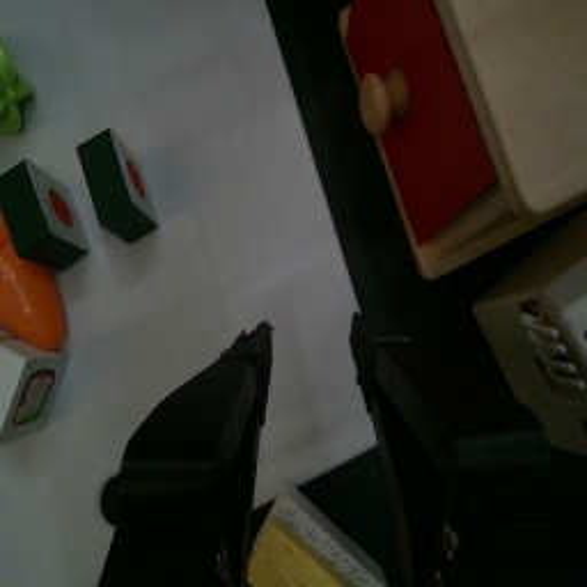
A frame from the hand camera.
The spot at pixel (88,303) and the white board seen at (232,209) are 103 mm apart.
In camera coordinates, the spot at pixel (455,30) has a depth of 145 mm.
The estimated depth of the spot at pixel (67,379) from the camera is 226 mm.
The distance from the camera to the spot at pixel (303,418) is 220 mm.
From the lens, the white board seen at (232,209) is about 234 mm away.
The spot at pixel (88,303) is at a depth of 230 mm.
The distance between the camera and the spot at pixel (108,468) comes out to 221 mm.
The real-world distance between the spot at pixel (108,468) and the spot at pixel (248,257) is approximately 131 mm.
